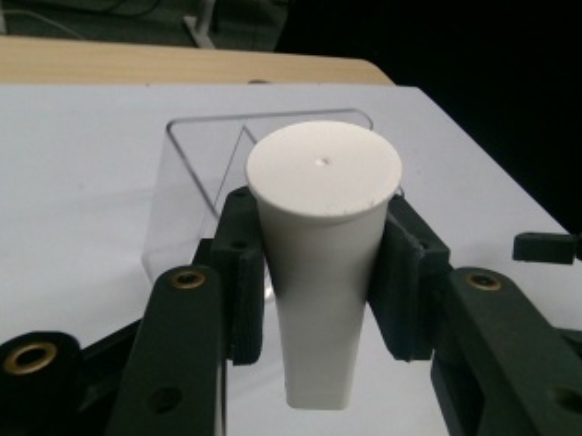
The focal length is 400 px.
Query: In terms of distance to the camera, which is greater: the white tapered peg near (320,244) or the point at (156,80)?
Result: point at (156,80)
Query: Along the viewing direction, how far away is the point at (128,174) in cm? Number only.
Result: 28
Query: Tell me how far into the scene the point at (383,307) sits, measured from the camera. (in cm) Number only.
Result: 9
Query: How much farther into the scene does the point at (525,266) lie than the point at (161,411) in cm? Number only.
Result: 35
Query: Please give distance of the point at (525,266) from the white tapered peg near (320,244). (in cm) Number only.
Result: 39
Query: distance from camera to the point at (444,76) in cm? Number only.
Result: 85
